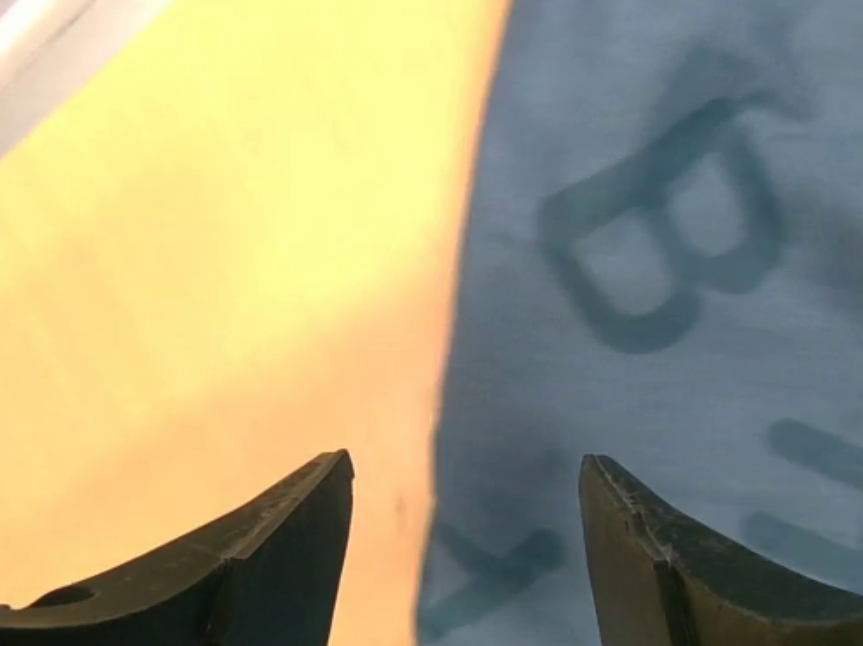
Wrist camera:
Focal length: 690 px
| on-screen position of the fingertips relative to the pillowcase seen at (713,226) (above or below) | below |
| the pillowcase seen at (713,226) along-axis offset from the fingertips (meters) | 0.05 |
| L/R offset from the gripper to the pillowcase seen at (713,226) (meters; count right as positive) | 0.06 |
